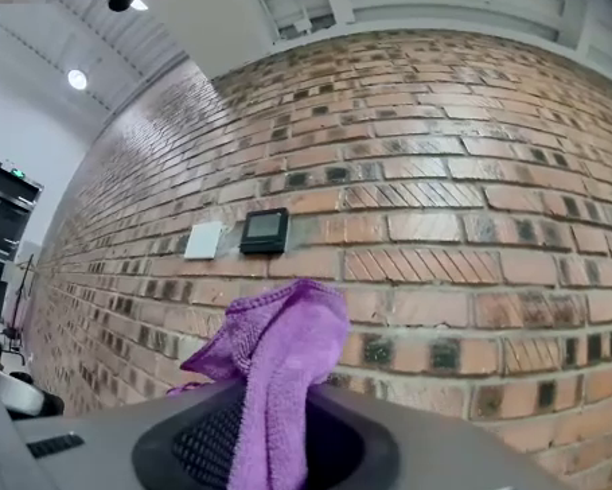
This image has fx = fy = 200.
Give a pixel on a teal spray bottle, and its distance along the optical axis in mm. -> Teal spray bottle not found.
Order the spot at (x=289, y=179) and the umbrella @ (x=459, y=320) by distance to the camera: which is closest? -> Not found.
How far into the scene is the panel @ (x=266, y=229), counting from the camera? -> 370 mm.
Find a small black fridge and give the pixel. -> Not in frame.
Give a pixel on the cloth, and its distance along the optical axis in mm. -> (x=273, y=368), 81 mm
